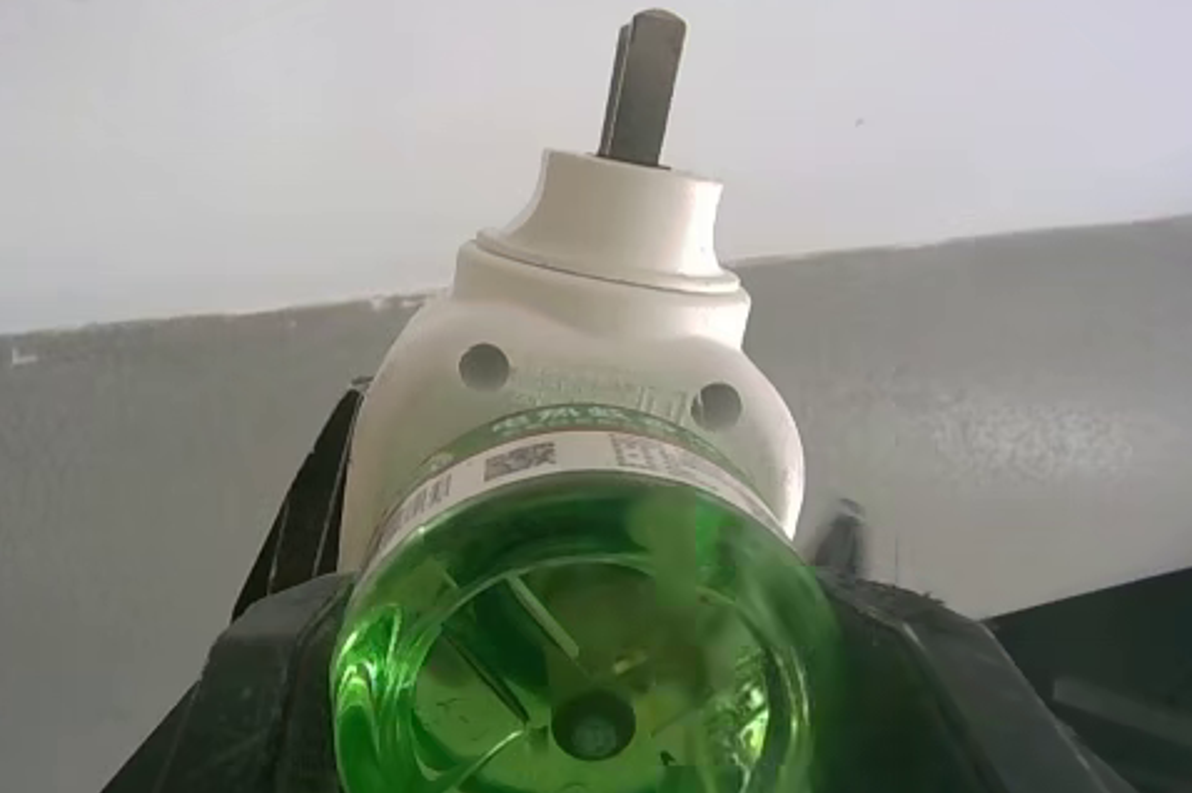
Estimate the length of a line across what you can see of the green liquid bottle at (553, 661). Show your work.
True span ≈ 4.0 cm
Opposite edges: (342, 626), (824, 708)
Span in the image = √((824 - 342)² + (708 - 626)²) = 489 px
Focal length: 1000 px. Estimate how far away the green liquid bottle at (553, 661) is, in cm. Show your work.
Depth = focal length × true span / span in the image = 1000 × 4.0 / 489 = 8.2 cm
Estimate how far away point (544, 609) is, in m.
0.08
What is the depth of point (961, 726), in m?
0.07
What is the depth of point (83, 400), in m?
0.65
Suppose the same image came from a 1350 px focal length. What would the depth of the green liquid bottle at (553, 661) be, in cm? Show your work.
Depth = focal length × true span / span in the image = 1350 × 4.0 / 489 = 11.0 cm
